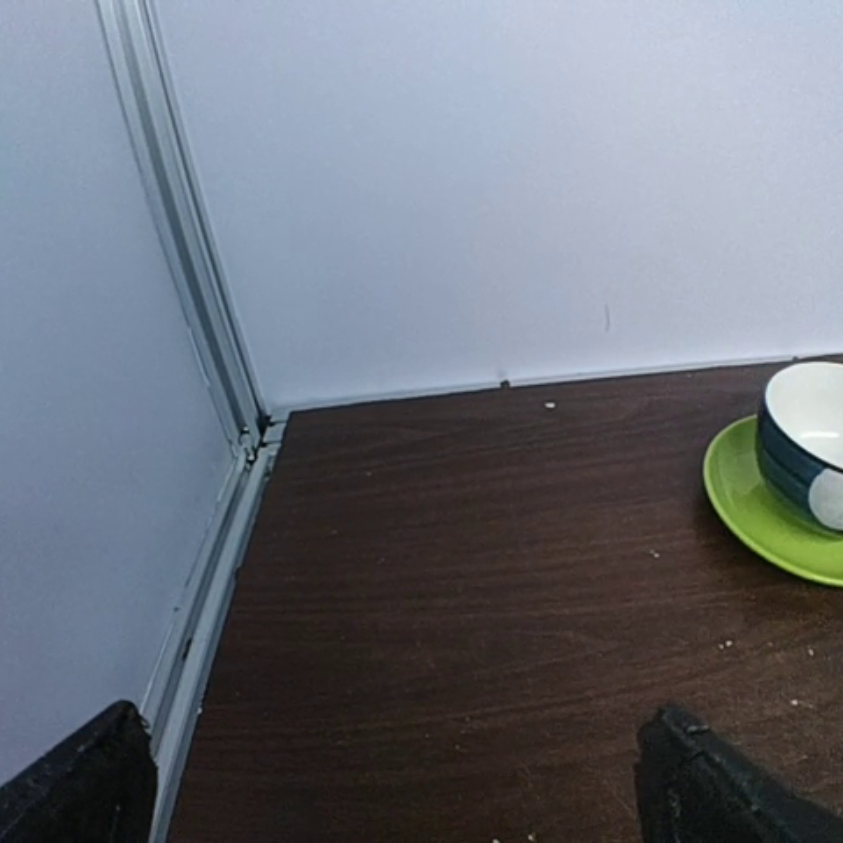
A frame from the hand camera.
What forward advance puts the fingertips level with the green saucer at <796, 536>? Approx. 15.8 centimeters.
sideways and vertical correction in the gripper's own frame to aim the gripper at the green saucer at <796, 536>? Right 21.6 centimeters, down 7.0 centimeters.
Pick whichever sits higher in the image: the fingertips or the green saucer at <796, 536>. The green saucer at <796, 536>.
